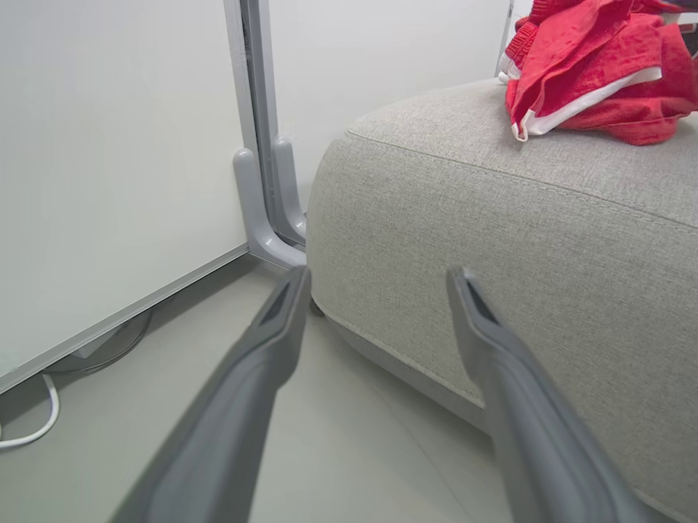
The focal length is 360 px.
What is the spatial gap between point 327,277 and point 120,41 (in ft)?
1.130

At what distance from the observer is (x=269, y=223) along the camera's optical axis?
697 mm

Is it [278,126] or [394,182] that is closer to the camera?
[394,182]

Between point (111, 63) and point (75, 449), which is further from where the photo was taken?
point (75, 449)

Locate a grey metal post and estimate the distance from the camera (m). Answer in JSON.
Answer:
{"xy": [262, 146], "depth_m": 0.620}

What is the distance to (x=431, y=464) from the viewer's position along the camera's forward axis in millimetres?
417

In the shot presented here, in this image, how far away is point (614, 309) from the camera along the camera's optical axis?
8.64 inches

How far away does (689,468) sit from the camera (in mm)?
223

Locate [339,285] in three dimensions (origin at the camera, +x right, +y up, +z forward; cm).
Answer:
(-0.9, -2.6, 40.5)

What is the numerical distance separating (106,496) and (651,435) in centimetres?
52.3

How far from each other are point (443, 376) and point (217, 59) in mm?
497

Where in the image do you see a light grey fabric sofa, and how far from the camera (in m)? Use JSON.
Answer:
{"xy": [579, 290], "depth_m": 0.230}

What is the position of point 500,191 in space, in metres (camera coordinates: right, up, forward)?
(0.116, 0.054, 0.259)

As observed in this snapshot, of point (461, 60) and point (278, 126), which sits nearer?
point (278, 126)

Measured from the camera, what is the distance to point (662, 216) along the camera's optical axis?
7.96 inches

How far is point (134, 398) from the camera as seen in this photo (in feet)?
1.651

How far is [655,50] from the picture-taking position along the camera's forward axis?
221mm

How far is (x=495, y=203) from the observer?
0.851 ft

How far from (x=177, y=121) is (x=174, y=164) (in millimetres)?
57
